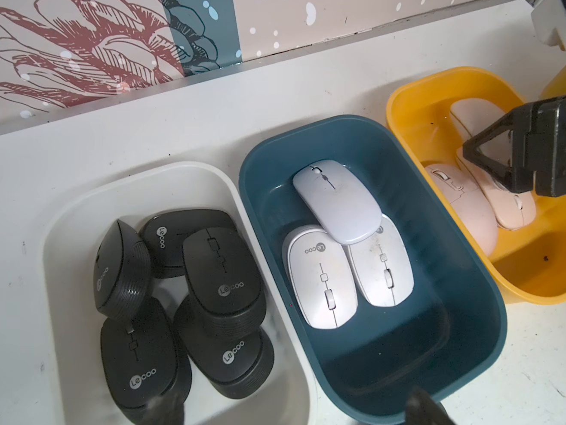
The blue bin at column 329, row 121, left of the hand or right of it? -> right
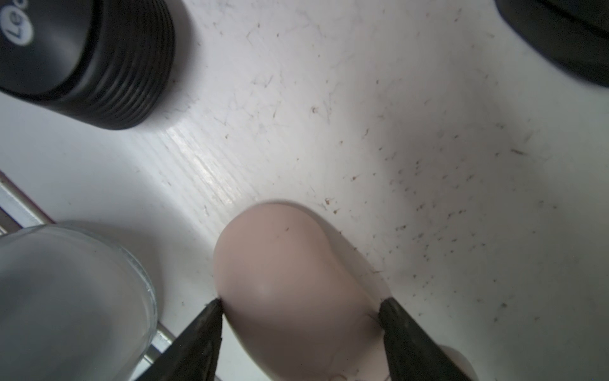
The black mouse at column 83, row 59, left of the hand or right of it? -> left
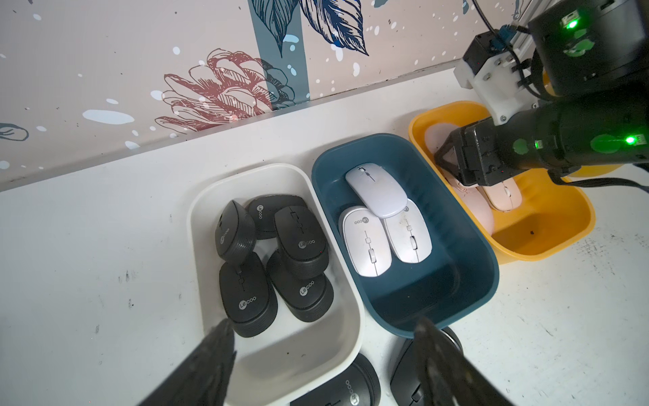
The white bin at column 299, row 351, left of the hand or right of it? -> left
